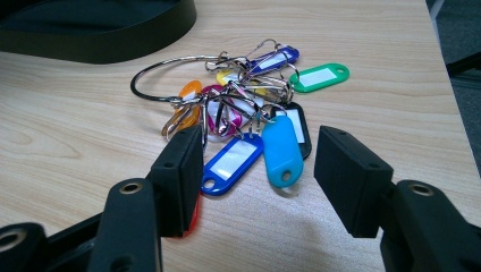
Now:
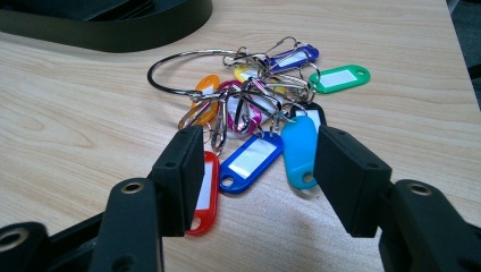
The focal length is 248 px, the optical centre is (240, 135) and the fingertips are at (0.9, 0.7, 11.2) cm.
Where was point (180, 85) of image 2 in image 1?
[164, 92]
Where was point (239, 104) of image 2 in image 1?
[220, 108]
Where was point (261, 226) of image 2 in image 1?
[242, 225]
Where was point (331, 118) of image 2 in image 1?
[311, 116]
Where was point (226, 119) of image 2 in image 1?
[206, 123]
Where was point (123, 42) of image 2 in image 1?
[110, 53]
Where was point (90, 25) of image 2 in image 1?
[79, 38]
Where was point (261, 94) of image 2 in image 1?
[241, 97]
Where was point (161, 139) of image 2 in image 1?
[146, 146]
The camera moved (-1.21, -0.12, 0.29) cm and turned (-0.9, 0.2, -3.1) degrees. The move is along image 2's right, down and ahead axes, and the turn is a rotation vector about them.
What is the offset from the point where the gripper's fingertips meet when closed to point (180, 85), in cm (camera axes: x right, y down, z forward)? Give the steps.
Same point in image 1: (164, 92)
Lens distortion: small
Without the rotation = (164, 92) rotated by (0.9, -0.2, 3.1) degrees = (165, 84)
Shift in x = 165 - 180 = -15 px
Pixels from centre = 165 - 240 = -75 px
Depth = (focal length · move right - pixels from centre · move ahead) / shift = (248 · (-1.21) - (-75) · 0.29) / (-15) = (-300.08 - (-21.75)) / (-15) = -278.33 / (-15) = 18.6 cm
Right of the camera = (x - centre x) · depth / focal length = (180 - 240) · 18.6 / 248 = -4.5 cm
Down from the camera = (y - centre y) · depth / focal length = (85 - 135) · 18.6 / 248 = -3.8 cm
From the fingertips = (right, down, depth) - fingertips = (-4.5, -3.8, 18.6) - (0.9, 0.7, 11.2) = (-5.4, -4.5, 7.4) cm
Between the fingers? no
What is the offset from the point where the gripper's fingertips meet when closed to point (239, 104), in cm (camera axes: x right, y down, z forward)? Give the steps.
Same point in image 1: (220, 108)
Lens distortion: small
Without the rotation = (220, 108) rotated by (0.9, -0.2, 3.1) degrees = (221, 103)
Shift in x = 221 - 239 = -18 px
Pixels from centre = 221 - 240 = -19 px
Depth = (focal length · move right - pixels from centre · move ahead) / shift = (248 · (-1.21) - (-19) · 0.29) / (-18) = (-300.08 - (-5.51)) / (-18) = -294.57 / (-18) = 16.4 cm
Right of the camera = (x - centre x) · depth / focal length = (239 - 240) · 16.4 / 248 = -0.1 cm
Down from the camera = (y - centre y) · depth / focal length = (104 - 135) · 16.4 / 248 = -2.0 cm
From the fingertips = (right, down, depth) - fingertips = (-0.1, -2.0, 16.4) - (0.9, 0.7, 11.2) = (-1.0, -2.7, 5.2) cm
Between the fingers? no
